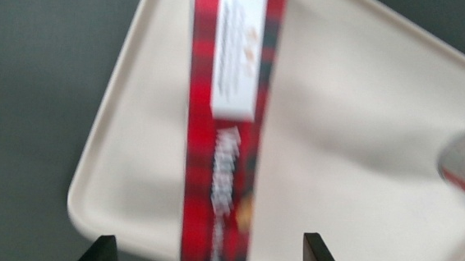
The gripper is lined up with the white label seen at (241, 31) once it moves 1.6 centimeters to the right and 10.0 centimeters up.
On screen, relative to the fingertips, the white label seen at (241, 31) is higher.
